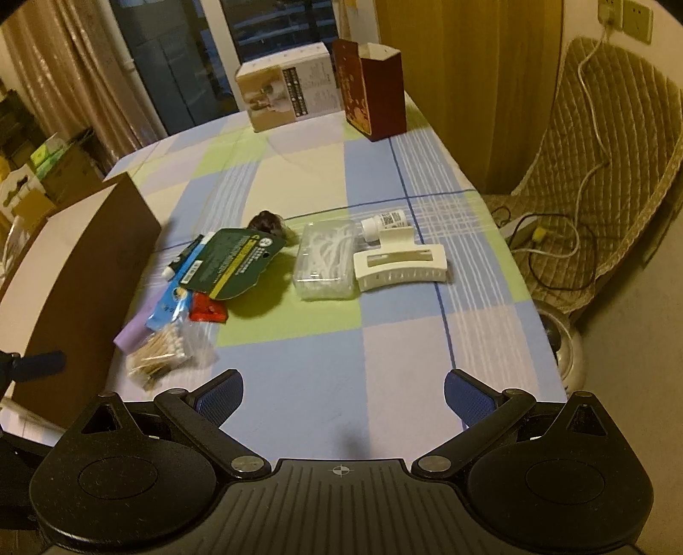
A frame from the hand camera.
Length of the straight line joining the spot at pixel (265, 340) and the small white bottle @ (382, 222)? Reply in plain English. Roughly 17 centimeters in a straight line.
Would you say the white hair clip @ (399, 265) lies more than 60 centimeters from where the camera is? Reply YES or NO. NO
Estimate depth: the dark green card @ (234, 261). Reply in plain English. Around 30 centimeters.
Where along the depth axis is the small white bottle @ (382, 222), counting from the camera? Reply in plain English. It's about 31 centimeters away.
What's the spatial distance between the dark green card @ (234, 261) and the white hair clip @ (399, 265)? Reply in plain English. I'd say 16 centimeters.
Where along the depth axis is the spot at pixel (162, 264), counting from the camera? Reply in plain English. The depth is 37 centimeters.
